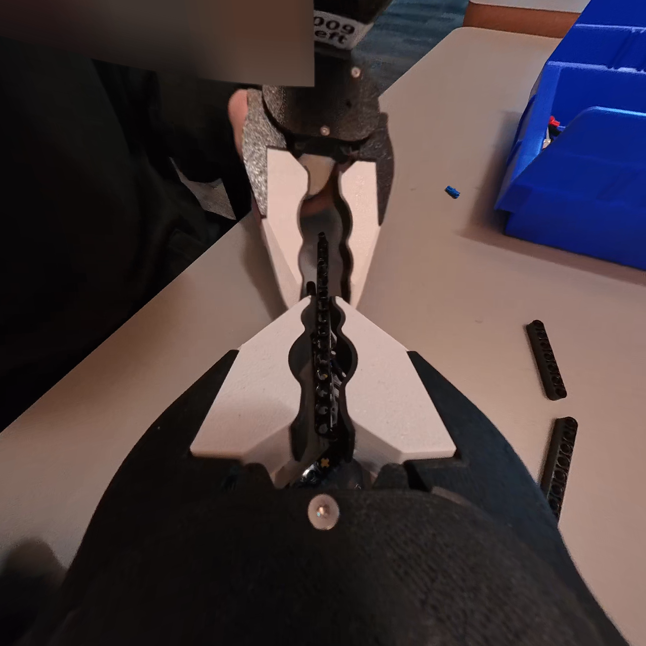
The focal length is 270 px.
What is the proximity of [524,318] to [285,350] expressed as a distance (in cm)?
19.9

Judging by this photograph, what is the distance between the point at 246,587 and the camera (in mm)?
41

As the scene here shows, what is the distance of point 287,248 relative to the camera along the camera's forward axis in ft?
0.544

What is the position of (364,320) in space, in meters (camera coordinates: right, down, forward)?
(0.017, -0.001, 0.111)

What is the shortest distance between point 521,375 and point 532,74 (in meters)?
0.438

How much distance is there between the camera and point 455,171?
0.944ft

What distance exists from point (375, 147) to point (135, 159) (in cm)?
22.5

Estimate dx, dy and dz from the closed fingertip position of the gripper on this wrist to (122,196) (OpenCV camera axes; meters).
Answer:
(-0.174, -0.095, 0.082)

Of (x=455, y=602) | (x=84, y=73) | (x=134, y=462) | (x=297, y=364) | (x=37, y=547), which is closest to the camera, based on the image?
(x=455, y=602)

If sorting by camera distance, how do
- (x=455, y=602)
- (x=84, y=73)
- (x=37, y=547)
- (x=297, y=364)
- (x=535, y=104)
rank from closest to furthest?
(x=455, y=602), (x=297, y=364), (x=37, y=547), (x=84, y=73), (x=535, y=104)

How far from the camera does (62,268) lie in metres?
0.203

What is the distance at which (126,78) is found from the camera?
25.0 centimetres

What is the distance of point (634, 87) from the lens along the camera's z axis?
25.8 centimetres

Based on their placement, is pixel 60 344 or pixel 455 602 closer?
pixel 455 602

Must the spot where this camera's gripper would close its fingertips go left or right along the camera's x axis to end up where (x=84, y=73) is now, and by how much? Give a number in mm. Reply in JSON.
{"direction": "left", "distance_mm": 173}

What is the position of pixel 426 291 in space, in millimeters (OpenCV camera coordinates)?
(85, -26, 222)

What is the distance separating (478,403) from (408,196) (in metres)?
0.206

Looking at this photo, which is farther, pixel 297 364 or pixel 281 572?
pixel 297 364

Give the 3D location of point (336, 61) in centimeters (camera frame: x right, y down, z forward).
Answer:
(0.8, -15.7, 16.2)

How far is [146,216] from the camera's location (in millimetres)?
265

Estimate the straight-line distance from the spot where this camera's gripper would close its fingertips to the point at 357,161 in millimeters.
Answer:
95

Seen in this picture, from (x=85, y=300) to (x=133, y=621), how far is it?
10.16 inches

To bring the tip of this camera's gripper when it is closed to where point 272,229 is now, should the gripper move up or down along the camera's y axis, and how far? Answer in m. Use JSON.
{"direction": "up", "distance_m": 0.041}

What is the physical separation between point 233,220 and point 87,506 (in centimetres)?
38.3

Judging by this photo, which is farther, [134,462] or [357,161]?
[357,161]

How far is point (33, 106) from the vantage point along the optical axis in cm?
16.9

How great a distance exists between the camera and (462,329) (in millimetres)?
204
